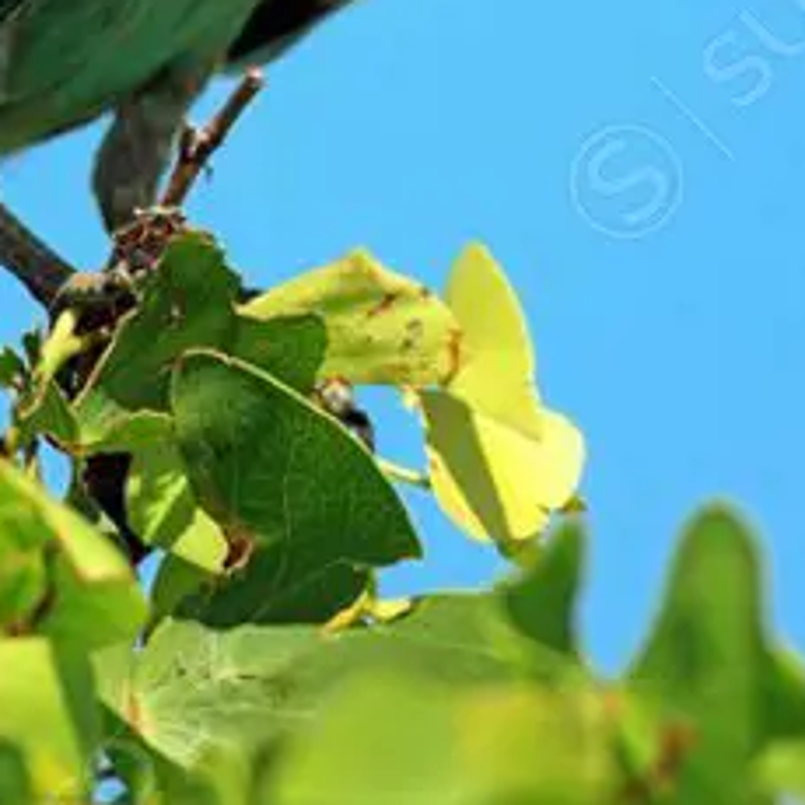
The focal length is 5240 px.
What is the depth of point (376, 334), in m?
0.663
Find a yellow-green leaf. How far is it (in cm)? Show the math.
Position in the image: (495, 418)
Endpoints: (470, 246), (512, 547)
Size in pixels = √((512 − 470)² + (547 − 246)²) = 304 px
Actual size ≈ 3.9 cm
Depth = focal length × actual size / size in pixels = 5240 × 3.9 / 304 = 67.2 cm
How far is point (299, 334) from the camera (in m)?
0.653
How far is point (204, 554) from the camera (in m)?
0.642
